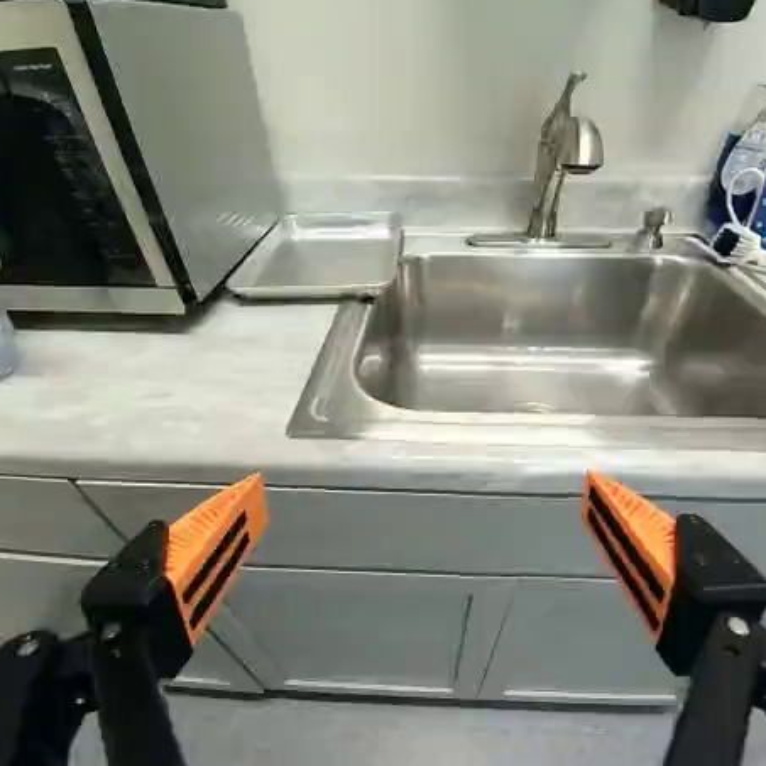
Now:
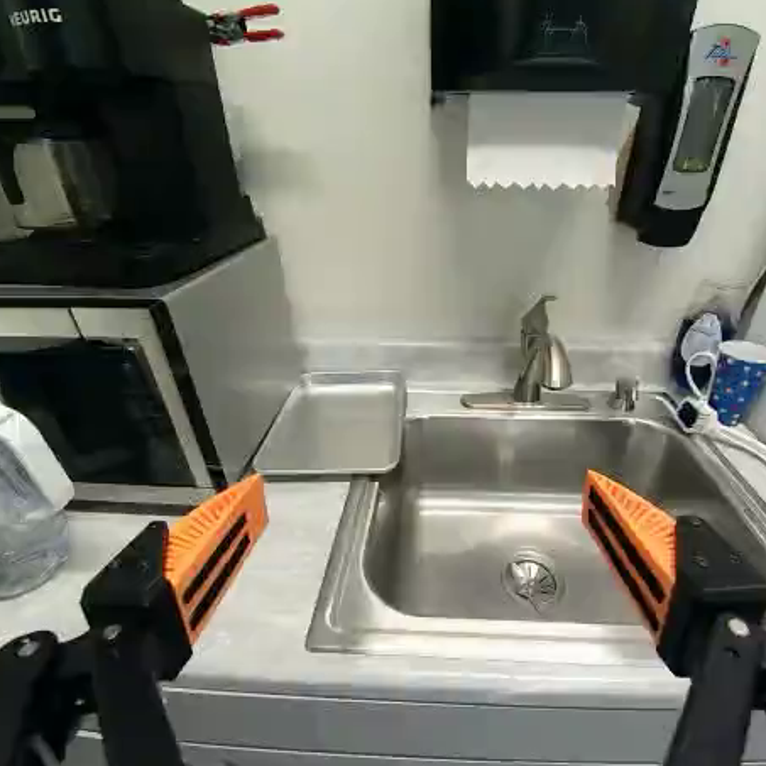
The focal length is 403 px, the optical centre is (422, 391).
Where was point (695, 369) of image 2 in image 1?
[738, 198]
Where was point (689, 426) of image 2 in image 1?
[726, 255]
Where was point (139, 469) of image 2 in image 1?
[86, 262]
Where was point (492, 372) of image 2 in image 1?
[501, 215]
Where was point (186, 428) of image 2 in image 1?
[133, 197]
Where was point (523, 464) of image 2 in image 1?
[534, 308]
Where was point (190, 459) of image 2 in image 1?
[143, 244]
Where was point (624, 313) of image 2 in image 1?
[659, 131]
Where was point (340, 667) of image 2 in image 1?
[323, 451]
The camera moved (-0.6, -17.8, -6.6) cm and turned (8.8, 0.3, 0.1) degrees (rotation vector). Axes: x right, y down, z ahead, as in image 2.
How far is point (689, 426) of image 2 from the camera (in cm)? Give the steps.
Match in image 1: (726, 255)
Lens distortion: small
Corrected for the turn = (726, 255) rotated by (-8.8, -0.3, -0.1) degrees = (711, 321)
Shift in y = 321 - 426 = -105 px
Pixels from centre = 321 - 391 = -70 px
Depth = (focal length * move down - pixels from centre * move ahead) / shift = (403 * (-17.8) - (-70) * (-6.6)) / (-105) = (-7173.4 - 462) / (-105) = -7635.4 / (-105) = 72.7 cm
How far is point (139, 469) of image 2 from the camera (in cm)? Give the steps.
Match in image 1: (86, 262)
Lens distortion: small
Corrected for the turn = (86, 262) rotated by (-8.8, -0.3, -0.1) degrees = (94, 328)
Shift in y = 328 - 469 = -141 px
Pixels from centre = 328 - 391 = -63 px
Depth = (focal length * move down - pixels from centre * move ahead) / shift = (403 * (-17.8) - (-63) * (-6.6)) / (-141) = (-7173.4 - 415.8) / (-141) = -7589.2 / (-141) = 53.8 cm
